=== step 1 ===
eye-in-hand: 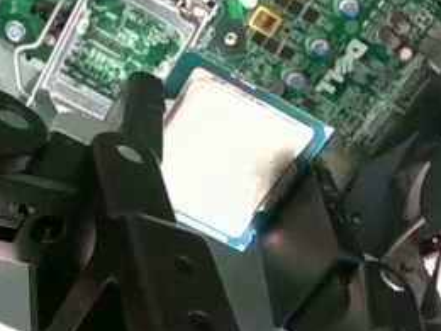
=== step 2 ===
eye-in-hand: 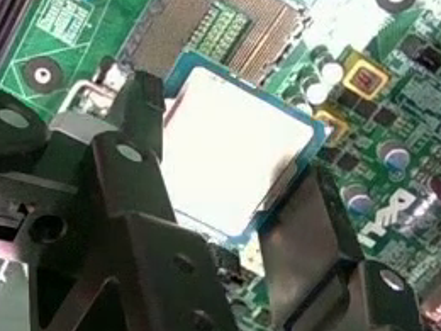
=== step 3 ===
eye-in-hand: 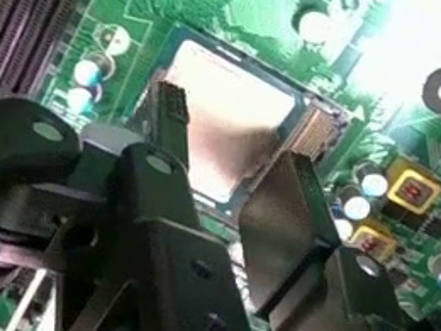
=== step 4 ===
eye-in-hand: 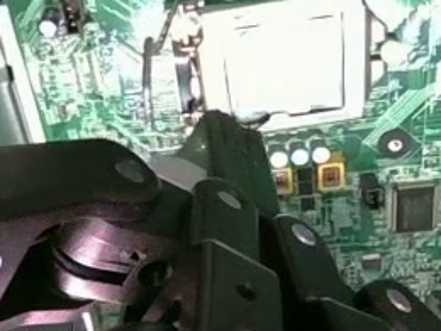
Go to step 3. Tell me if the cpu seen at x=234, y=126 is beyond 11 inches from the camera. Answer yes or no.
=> No.
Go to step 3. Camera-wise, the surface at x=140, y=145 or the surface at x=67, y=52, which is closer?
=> surface at x=140, y=145
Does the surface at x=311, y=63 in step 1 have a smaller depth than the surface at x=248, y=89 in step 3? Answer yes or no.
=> No.
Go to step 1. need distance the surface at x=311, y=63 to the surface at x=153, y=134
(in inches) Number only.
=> 6.8
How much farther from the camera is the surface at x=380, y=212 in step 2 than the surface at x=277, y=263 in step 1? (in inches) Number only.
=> 3.3
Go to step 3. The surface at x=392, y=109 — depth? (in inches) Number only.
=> 6.7
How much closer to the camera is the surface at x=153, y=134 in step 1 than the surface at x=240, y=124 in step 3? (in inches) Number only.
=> 1.6
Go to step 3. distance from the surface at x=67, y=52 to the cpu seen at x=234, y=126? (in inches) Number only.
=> 1.8
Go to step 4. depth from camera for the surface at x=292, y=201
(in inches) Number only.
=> 10.2
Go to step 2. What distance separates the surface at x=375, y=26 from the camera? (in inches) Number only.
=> 7.9
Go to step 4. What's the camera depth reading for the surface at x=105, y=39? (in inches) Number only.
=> 8.8
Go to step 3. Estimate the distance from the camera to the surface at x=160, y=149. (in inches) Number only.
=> 5.0
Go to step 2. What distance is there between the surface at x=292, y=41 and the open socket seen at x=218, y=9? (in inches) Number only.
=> 0.9
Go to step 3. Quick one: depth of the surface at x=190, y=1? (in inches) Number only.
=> 6.2
